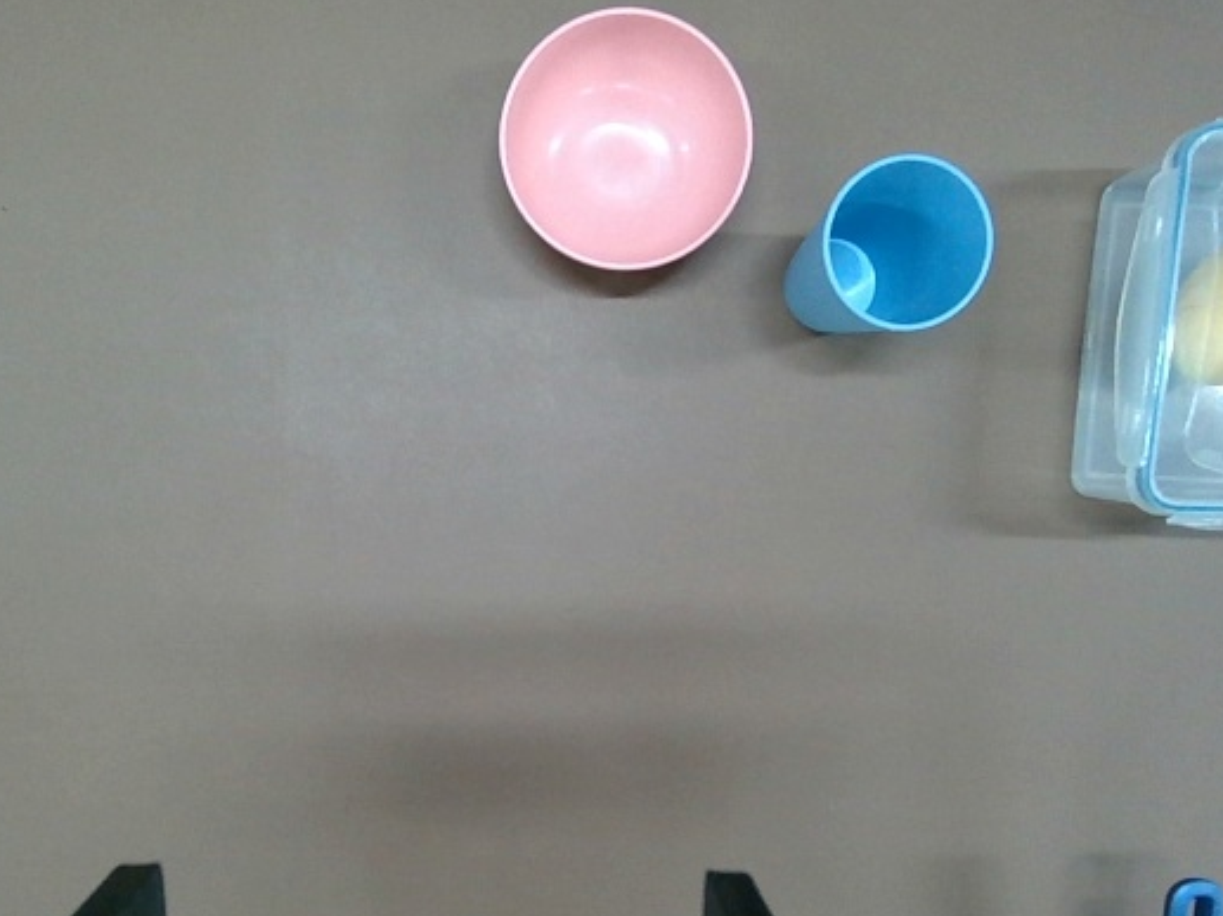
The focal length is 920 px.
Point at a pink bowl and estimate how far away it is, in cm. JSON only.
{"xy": [625, 138], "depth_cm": 52.1}
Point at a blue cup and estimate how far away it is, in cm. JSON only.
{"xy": [900, 252], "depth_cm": 50.7}
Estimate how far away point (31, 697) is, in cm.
56.3
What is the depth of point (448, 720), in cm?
56.6
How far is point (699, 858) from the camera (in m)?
0.575
